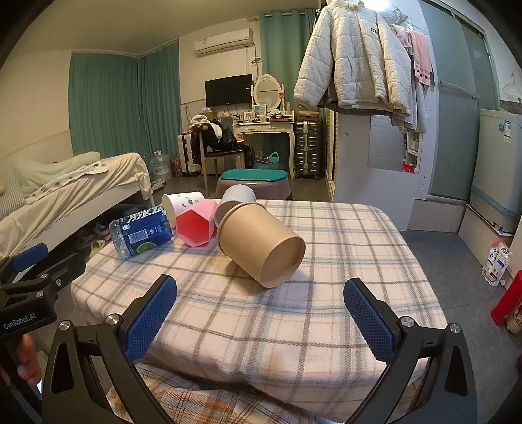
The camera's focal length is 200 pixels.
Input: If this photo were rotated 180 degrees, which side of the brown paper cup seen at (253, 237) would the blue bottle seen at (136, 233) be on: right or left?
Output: right
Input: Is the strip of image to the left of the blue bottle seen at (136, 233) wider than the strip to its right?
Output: no
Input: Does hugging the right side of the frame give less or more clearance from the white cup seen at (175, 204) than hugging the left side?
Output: more
